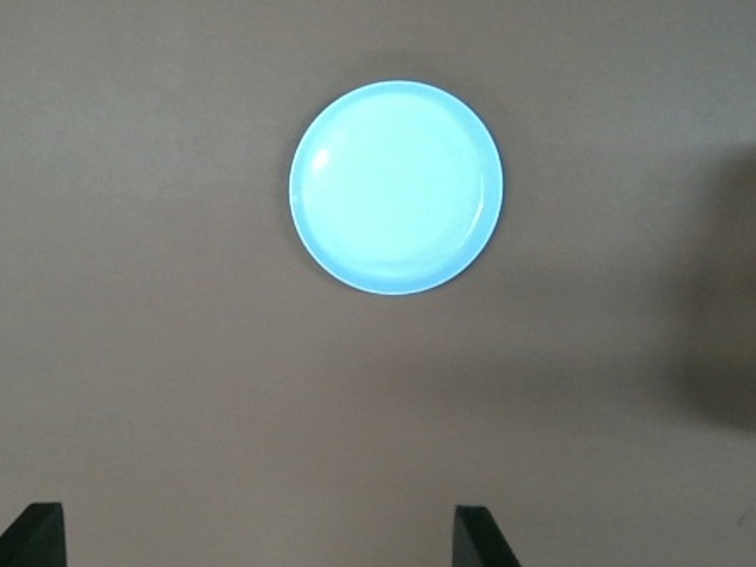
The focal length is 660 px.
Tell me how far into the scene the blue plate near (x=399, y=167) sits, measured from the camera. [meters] 0.584 meters
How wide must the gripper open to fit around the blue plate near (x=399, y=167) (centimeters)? 18.4 centimeters
